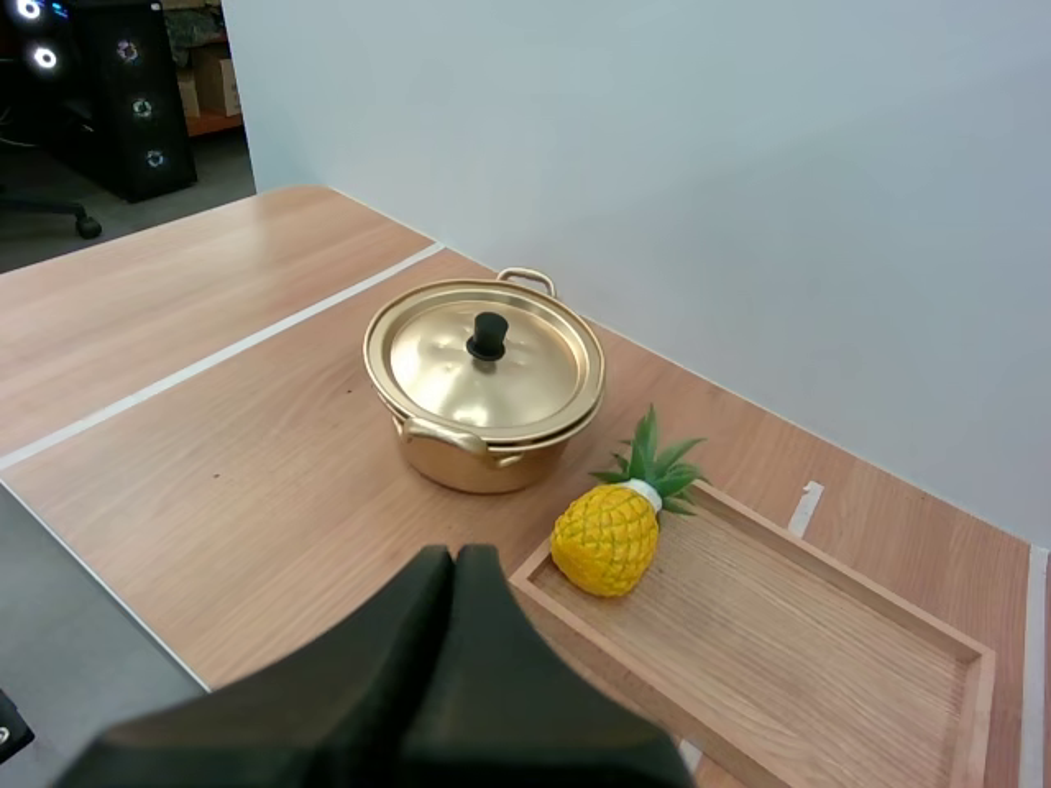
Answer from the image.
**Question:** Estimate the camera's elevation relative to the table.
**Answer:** 13.9 in

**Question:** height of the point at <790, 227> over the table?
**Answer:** 6.4 in

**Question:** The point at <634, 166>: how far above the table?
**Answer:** 6.3 in

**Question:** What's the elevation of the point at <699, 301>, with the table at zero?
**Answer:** 2.8 in

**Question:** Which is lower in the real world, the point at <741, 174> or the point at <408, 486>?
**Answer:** the point at <408, 486>

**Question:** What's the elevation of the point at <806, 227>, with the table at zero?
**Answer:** 6.5 in

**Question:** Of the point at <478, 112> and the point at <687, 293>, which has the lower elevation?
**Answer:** the point at <687, 293>

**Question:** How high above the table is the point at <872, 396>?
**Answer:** 2.3 in

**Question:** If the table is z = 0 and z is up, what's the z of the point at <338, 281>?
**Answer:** 0.0 in

